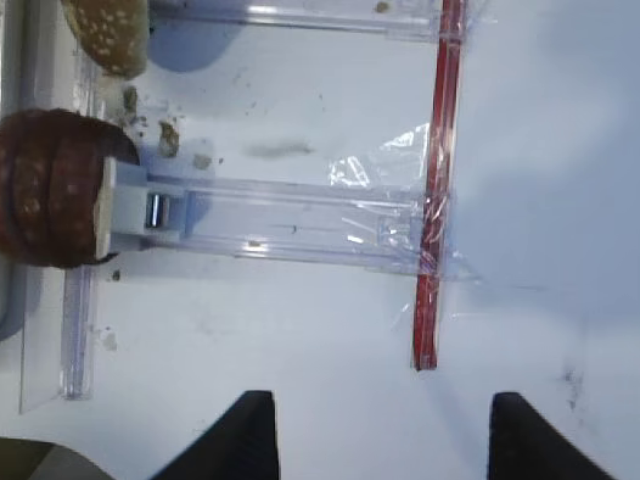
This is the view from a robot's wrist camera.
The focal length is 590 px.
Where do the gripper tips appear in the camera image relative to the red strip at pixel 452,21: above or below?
below
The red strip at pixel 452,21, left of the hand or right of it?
right
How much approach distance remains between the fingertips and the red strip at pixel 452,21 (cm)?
19.7 cm
